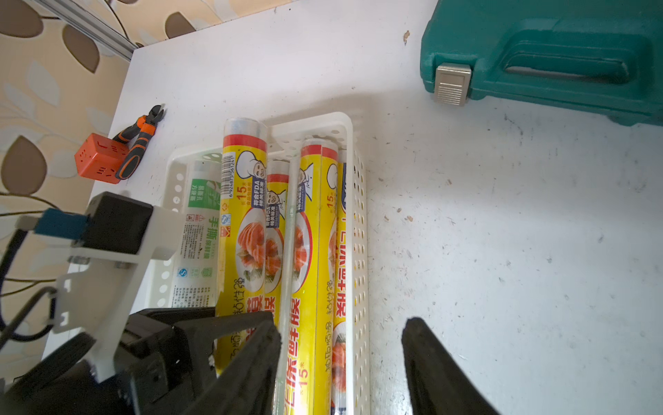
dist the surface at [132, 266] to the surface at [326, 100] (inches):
10.8
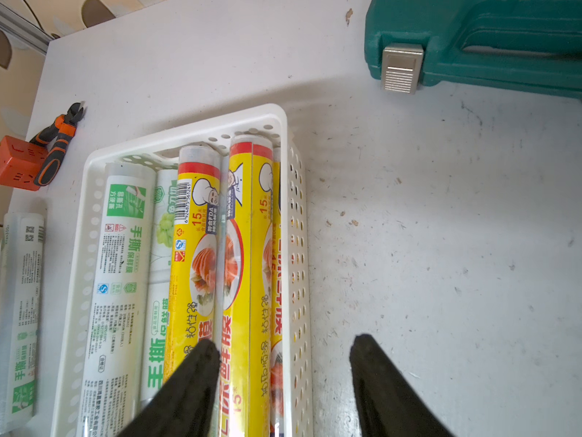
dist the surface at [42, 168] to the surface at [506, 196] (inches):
26.0
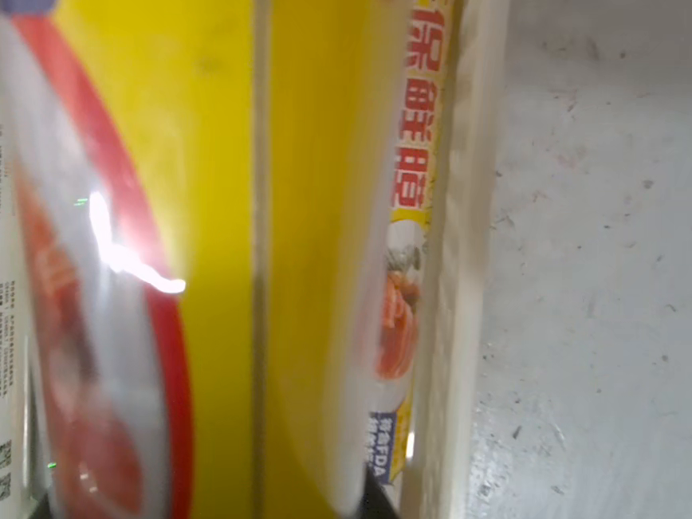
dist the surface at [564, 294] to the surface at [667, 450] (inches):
2.5
